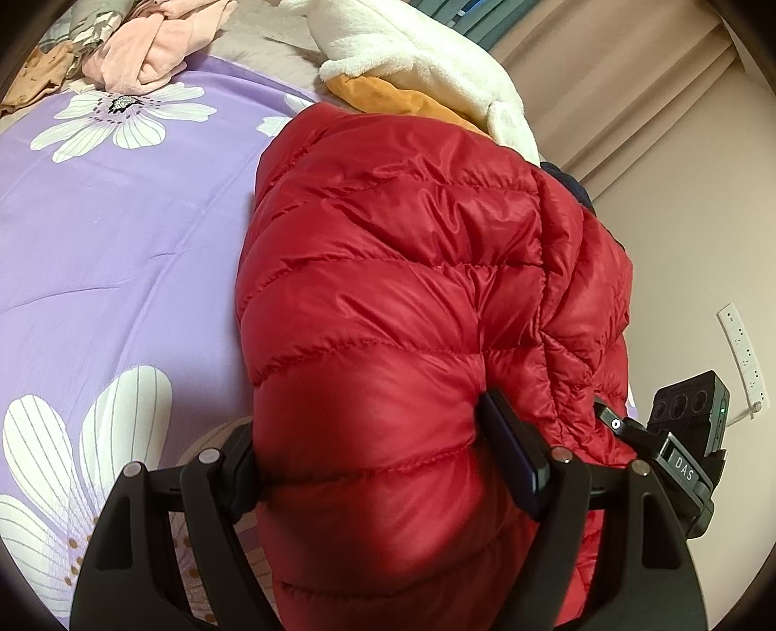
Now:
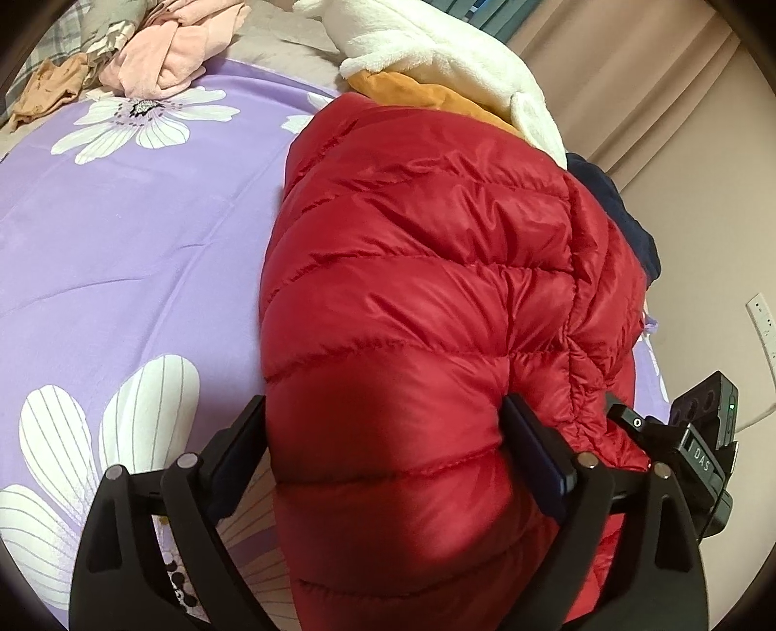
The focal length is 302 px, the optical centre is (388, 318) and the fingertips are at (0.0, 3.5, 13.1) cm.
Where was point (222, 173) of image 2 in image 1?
[195, 177]
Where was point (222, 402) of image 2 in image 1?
[196, 409]
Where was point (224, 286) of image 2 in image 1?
[196, 294]
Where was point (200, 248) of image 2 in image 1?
[172, 257]
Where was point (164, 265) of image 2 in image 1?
[137, 273]
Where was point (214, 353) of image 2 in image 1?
[188, 360]
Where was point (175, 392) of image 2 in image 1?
[149, 401]
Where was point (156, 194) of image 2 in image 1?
[131, 198]
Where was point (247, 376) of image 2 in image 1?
[219, 384]
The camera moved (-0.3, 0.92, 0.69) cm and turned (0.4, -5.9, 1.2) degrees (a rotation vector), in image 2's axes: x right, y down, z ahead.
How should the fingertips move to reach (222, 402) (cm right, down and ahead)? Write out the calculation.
Match in image 1: (196, 409)
Lens distortion: too large to triangulate
Depth: about 13.4 cm
Right of the camera: about -8.5 cm
Down from the camera: about 4.3 cm
Offset = (right, down, depth) - fingertips = (-8.5, 4.3, 13.4) - (0.0, 3.5, 13.1) = (-8.5, 0.8, 0.3) cm
Between the fingers? no
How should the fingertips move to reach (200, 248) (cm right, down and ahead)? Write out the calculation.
Match in image 1: (172, 257)
Lens distortion: significant, but it mostly cancels in the depth
With the camera's turn undone = (172, 257) rotated by (-0.4, 5.9, -1.2) degrees = (215, 267)
Shift in y = 267 - 248 = 19 px
Pixels from centre = 267 - 318 = -51 px
Depth = (focal length * move down - pixels from centre * move ahead) / shift = (302 * 0.92 - (-51) * 0.69) / 19 = (277.84 - (-35.19)) / 19 = 313.03 / 19 = 16.5 cm
Right of the camera: about -12.2 cm
Down from the camera: about -4.5 cm
Offset = (right, down, depth) - fingertips = (-12.2, -4.5, 16.5) - (0.0, 3.5, 13.1) = (-12.2, -8.0, 3.4) cm
Between the fingers? no
